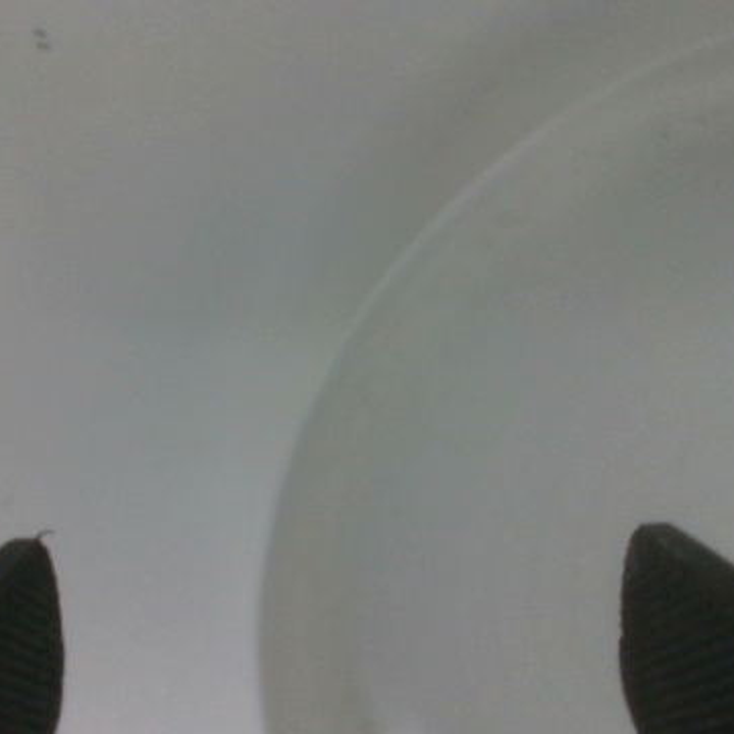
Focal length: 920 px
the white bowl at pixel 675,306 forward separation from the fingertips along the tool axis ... 0.05 meters.
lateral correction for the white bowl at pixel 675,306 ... Right.
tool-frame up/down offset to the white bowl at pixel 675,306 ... Up: 0.02 meters.
